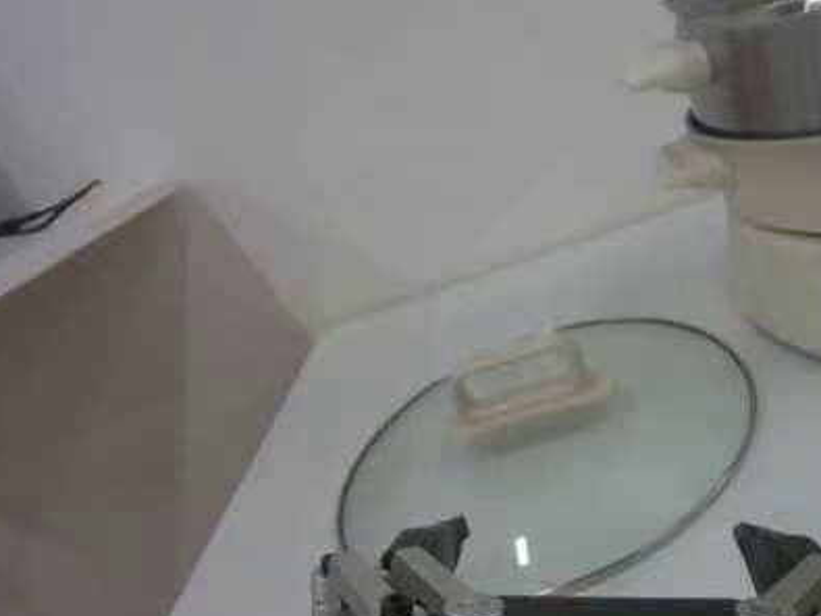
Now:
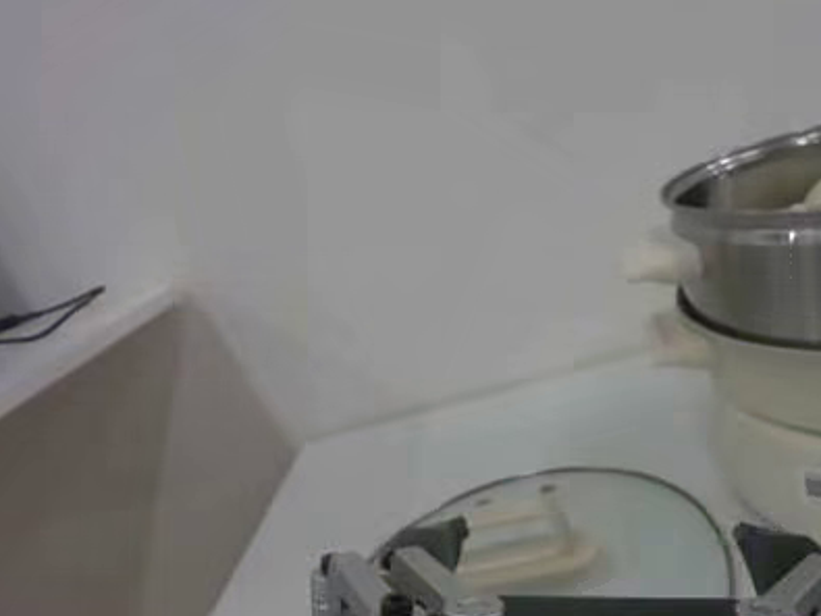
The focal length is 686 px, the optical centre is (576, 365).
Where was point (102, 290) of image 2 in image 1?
[99, 182]
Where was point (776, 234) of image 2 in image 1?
[787, 4]
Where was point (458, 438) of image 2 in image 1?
[471, 310]
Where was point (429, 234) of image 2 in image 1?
[424, 100]
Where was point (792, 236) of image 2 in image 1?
[806, 3]
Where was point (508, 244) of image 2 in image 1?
[507, 106]
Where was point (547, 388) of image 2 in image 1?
[559, 257]
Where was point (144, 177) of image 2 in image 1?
[123, 59]
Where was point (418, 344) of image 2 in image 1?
[424, 221]
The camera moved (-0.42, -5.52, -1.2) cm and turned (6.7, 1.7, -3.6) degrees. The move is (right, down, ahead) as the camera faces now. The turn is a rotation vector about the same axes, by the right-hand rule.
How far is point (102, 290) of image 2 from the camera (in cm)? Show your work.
In image 1: (99, 182)
Lens distortion: small
With the camera's turn undone = (99, 182) rotated by (-6.7, -1.7, 3.6) degrees = (91, 233)
Parallax in y = 233 − 290 = -57 px
Pixels from centre = 233 − 365 = -132 px
Depth = (focal length × move down − pixels from centre × move ahead) / parallax = (686 × (-5.52) − (-132) × (-1.2)) / (-57) = (-3786.72 − 158.4) / (-57) = -3945.12 / (-57) = 69.2 cm
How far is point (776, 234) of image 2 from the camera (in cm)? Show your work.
In image 1: (787, 4)
Lens distortion: small
With the camera's turn undone = (787, 4) rotated by (-6.7, -1.7, 3.6) degrees = (773, 116)
Parallax in y = 116 − 234 = -118 px
Pixels from centre = 116 − 365 = -249 px
Depth = (focal length × move down − pixels from centre × move ahead) / parallax = (686 × (-5.52) − (-249) × (-1.2)) / (-118) = (-3786.72 − 298.8) / (-118) = -4085.52 / (-118) = 34.6 cm
